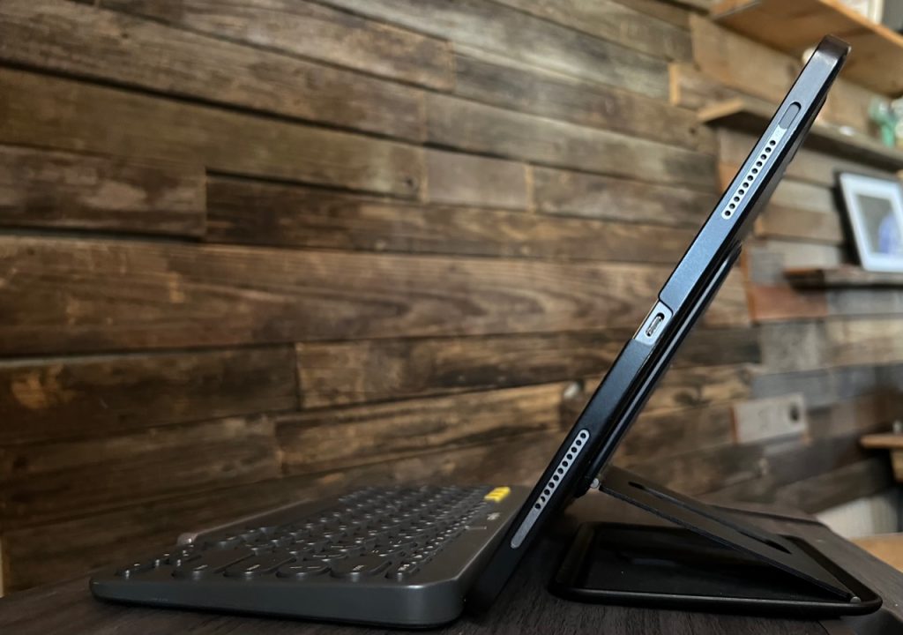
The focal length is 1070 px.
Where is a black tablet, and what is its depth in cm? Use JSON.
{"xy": [667, 321], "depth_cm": 32.5}
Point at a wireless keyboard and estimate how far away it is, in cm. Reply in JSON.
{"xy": [333, 558], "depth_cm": 34.1}
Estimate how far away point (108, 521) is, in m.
0.491
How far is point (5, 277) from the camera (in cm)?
46.8
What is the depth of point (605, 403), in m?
0.327
